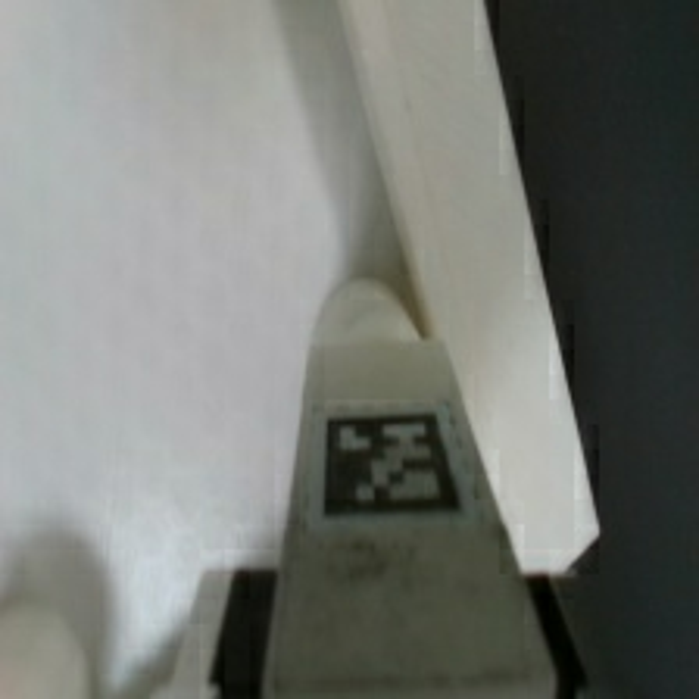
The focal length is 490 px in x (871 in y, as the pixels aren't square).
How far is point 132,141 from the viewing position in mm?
132

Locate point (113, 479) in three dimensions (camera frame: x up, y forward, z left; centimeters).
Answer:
(-2.2, 14.4, 7.0)

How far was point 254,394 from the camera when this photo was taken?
0.144 meters

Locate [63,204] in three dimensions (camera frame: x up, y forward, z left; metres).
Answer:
(0.021, 0.132, 0.078)

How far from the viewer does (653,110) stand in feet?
0.478

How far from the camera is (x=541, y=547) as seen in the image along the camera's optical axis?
0.130 m

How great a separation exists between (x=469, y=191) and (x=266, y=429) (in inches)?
2.75

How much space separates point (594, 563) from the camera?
0.541 feet

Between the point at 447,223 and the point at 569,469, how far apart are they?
50 mm

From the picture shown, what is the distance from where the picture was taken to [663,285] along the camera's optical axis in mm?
154

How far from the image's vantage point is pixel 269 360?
143 mm

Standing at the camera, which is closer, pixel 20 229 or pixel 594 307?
pixel 20 229

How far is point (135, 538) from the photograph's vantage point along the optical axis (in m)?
0.147

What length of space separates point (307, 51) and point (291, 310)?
0.040 m

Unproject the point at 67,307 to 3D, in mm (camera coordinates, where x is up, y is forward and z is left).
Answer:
(6, 136, 79)

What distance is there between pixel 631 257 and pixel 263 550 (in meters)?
0.123

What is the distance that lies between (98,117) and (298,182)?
0.173ft

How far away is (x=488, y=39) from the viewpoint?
111mm

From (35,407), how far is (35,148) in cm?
4.1
